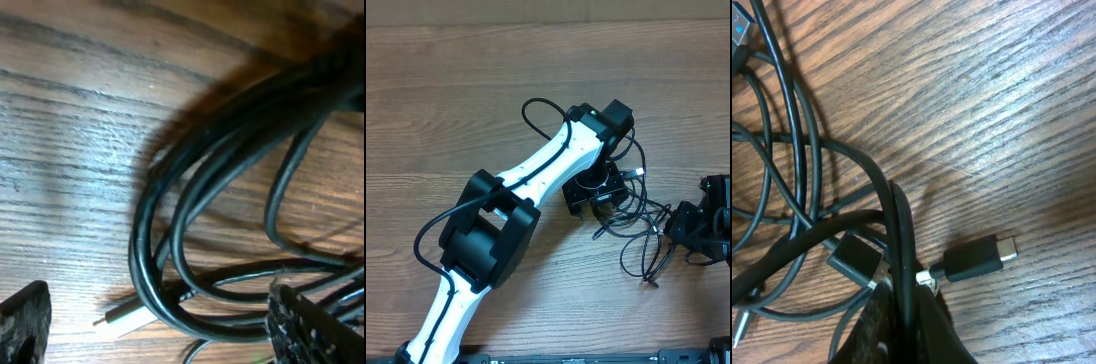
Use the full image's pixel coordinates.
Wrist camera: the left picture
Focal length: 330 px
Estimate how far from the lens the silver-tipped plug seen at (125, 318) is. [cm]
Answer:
13.6 centimeters
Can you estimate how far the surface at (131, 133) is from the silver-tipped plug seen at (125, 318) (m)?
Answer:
0.089 meters
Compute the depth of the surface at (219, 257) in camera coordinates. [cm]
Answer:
12.2 centimeters
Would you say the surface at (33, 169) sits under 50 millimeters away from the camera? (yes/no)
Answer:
no
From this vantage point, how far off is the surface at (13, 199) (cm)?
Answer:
8.9 centimeters
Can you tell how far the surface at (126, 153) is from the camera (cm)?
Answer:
8.4 centimeters
